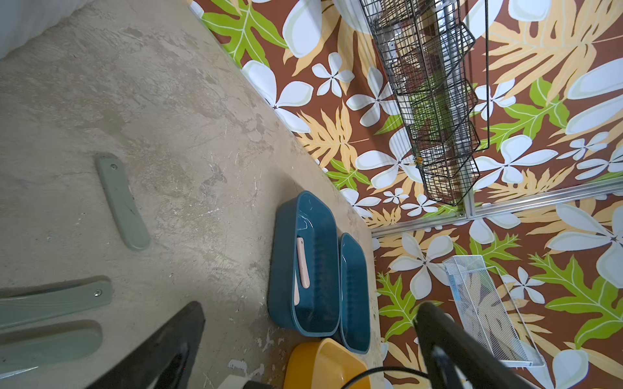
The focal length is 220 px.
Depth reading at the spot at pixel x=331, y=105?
57.0 centimeters
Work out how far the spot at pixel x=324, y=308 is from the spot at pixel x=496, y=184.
71.1 centimeters
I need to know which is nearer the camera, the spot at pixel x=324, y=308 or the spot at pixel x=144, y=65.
the spot at pixel x=144, y=65
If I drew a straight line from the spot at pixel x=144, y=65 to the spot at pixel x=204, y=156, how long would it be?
13.4 centimeters
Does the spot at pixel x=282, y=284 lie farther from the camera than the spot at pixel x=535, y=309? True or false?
false
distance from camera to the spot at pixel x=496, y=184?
73.8 centimeters
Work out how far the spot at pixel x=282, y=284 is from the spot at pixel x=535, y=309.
78.7 centimeters
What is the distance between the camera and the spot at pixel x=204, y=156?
34.3 centimeters
